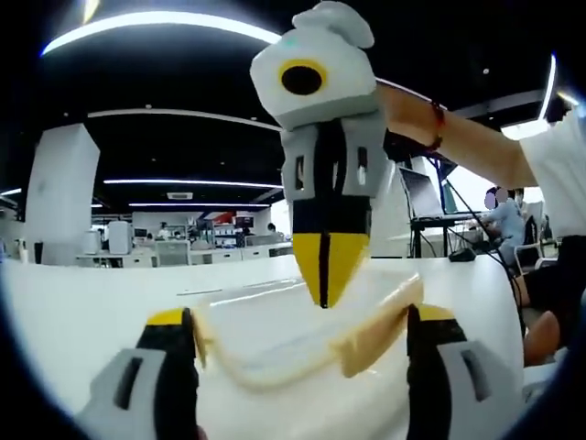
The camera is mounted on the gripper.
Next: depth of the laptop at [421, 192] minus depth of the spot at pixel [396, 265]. The laptop at [421, 192] is 21.2 centimetres farther back.
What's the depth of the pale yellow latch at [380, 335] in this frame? Around 8.9 centimetres.
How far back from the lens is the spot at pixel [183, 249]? I'd say 197.0 centimetres.
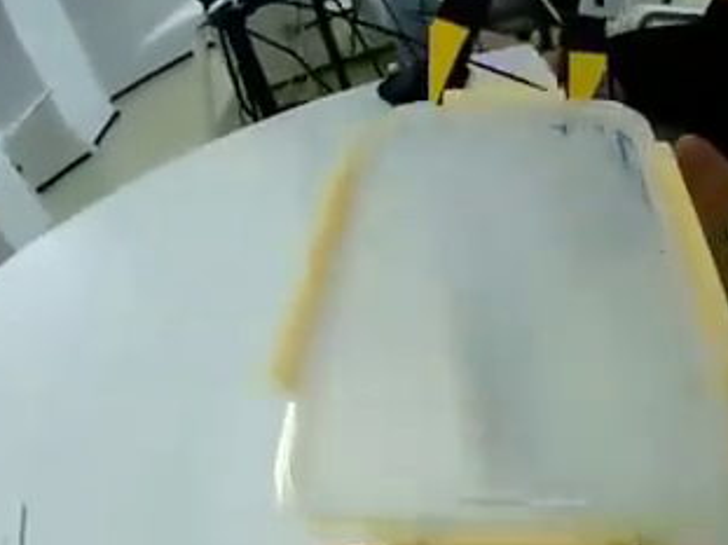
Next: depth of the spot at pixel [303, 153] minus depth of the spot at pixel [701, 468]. The spot at pixel [303, 153] is 40.3 centimetres farther back.
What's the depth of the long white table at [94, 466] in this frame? Around 32.9 centimetres.
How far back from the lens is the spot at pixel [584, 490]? I'd say 10.7 centimetres.
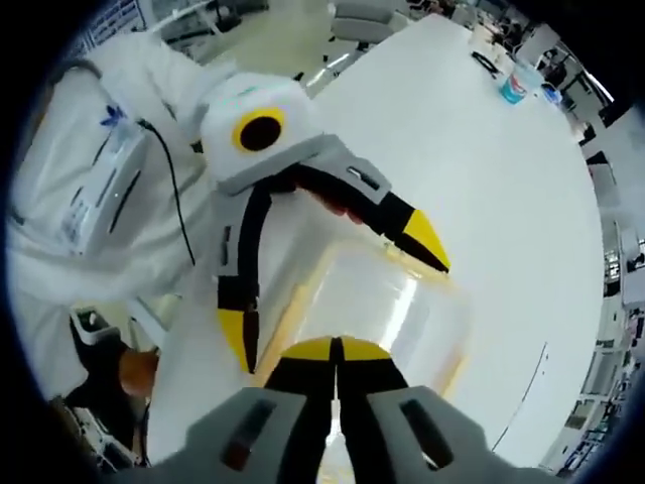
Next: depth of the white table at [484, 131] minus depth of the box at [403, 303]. The white table at [484, 131] is 7.8 centimetres farther back.
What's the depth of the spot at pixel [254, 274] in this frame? Around 14.1 centimetres.
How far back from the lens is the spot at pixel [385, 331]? I'd say 20.5 centimetres.
